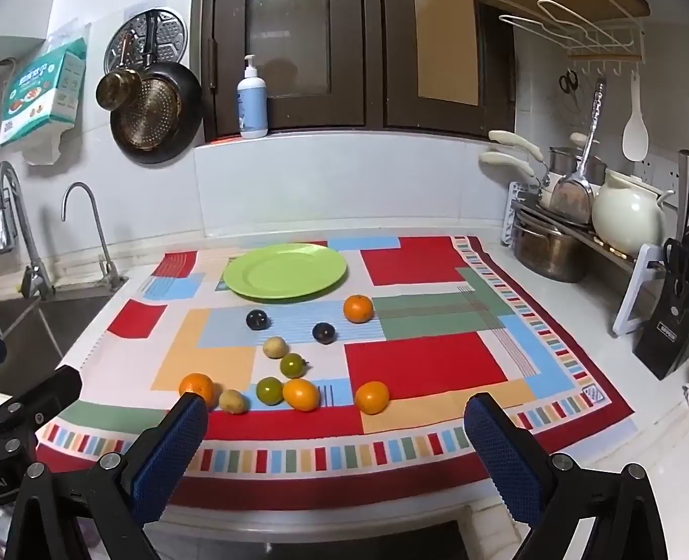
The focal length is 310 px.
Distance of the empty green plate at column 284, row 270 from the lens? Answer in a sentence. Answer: The depth at the empty green plate at column 284, row 270 is 56.8 cm.
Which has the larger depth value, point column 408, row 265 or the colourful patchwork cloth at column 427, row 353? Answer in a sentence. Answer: Of point column 408, row 265 and the colourful patchwork cloth at column 427, row 353, the one farther from the camera is point column 408, row 265.
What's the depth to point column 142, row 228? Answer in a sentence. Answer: The distance from the camera to point column 142, row 228 is 61.5 cm.
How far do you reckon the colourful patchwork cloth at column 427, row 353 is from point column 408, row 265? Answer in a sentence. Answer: The Euclidean distance from the colourful patchwork cloth at column 427, row 353 to point column 408, row 265 measures 25.4 cm.
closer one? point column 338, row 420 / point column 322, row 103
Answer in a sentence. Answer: Of point column 338, row 420 and point column 322, row 103, nearest the camera position is point column 338, row 420.
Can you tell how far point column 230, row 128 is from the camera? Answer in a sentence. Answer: Looking through the camera, point column 230, row 128 is about 60.8 cm away.
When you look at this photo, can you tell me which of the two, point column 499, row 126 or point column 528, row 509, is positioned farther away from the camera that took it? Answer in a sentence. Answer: As for point column 499, row 126 and point column 528, row 509, the farther away is point column 499, row 126.
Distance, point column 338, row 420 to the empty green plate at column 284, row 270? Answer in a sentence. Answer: As the crow flies, point column 338, row 420 to the empty green plate at column 284, row 270 is 34.2 cm.
